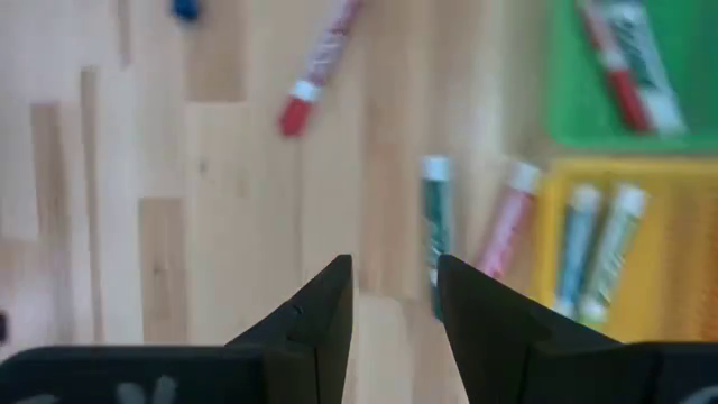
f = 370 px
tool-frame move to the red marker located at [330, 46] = 3.2 cm left / 6.9 cm up / 18.0 cm forward
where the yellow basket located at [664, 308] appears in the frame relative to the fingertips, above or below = Below
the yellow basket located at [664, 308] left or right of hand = Right
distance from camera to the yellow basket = 25.2 cm
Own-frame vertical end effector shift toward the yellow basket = Down
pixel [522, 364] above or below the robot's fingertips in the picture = Below
